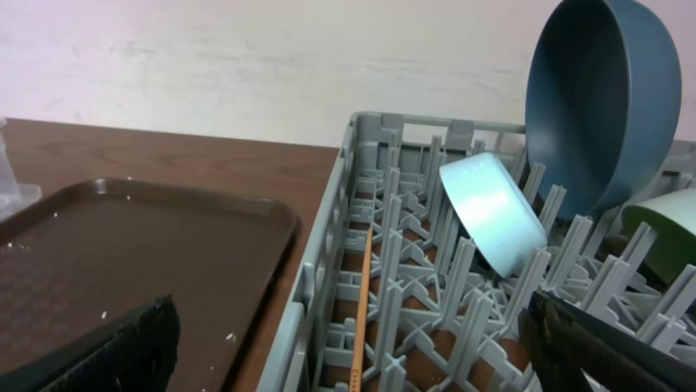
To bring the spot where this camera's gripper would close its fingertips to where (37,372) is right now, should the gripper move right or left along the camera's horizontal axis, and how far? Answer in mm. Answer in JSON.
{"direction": "left", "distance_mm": 49}

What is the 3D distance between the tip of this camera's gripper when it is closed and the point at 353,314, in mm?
225

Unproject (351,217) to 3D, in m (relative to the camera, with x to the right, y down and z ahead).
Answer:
(0.008, 0.027, 0.419)

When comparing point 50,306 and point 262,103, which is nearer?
point 50,306

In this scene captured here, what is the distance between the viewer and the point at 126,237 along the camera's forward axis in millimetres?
382

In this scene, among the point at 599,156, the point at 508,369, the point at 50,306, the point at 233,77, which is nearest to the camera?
the point at 508,369

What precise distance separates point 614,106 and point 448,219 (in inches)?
7.68

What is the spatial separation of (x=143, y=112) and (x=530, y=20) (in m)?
0.65

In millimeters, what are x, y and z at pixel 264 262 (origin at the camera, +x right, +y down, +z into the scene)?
(-82, 70, 361)

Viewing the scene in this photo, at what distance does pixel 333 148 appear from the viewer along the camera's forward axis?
62.7cm

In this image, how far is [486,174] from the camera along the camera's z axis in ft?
1.01

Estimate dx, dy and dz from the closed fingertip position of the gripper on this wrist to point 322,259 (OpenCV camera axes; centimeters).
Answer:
(-1.6, 1.3, 16.2)

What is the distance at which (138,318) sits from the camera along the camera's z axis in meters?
0.08

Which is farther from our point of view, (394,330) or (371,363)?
(371,363)

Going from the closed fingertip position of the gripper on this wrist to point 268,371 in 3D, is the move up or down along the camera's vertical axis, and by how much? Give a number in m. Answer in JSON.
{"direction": "down", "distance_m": 0.044}

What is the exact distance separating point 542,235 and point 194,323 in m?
0.30

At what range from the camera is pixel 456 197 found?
0.969 ft

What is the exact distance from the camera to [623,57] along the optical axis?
0.790ft

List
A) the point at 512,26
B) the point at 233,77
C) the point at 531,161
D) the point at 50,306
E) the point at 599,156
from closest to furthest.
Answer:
the point at 50,306, the point at 599,156, the point at 531,161, the point at 512,26, the point at 233,77

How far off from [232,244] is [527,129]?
35.7cm

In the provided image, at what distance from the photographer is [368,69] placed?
0.55 meters

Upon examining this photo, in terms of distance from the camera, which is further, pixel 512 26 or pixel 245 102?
pixel 245 102

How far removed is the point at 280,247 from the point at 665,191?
0.51 meters

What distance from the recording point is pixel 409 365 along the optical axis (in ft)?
0.88

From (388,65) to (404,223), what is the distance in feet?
0.90

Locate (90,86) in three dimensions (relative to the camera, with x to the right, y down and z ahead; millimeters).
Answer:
(-449, -191, 618)

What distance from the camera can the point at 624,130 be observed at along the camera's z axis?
23.8 cm
